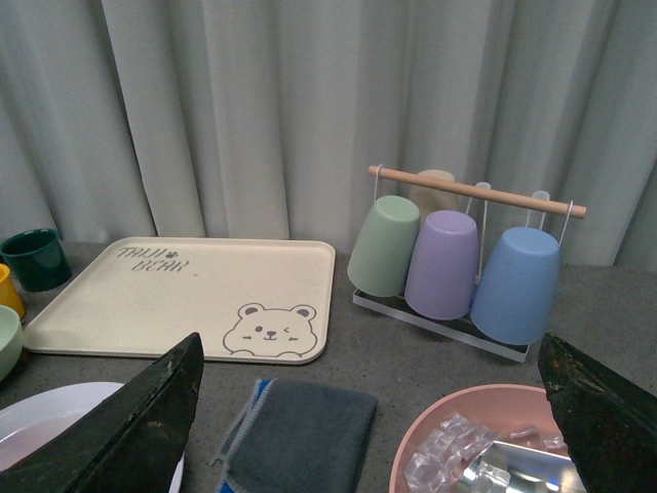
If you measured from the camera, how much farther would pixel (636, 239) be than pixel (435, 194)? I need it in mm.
Roughly 113 mm.
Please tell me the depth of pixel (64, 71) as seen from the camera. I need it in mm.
Roughly 562 mm.
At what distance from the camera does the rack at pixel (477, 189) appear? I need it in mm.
Roughly 491 mm.
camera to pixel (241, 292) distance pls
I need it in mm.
Roughly 601 mm.
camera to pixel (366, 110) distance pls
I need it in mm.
Roughly 569 mm.
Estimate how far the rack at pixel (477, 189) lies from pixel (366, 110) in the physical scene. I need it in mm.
Roughly 192 mm.
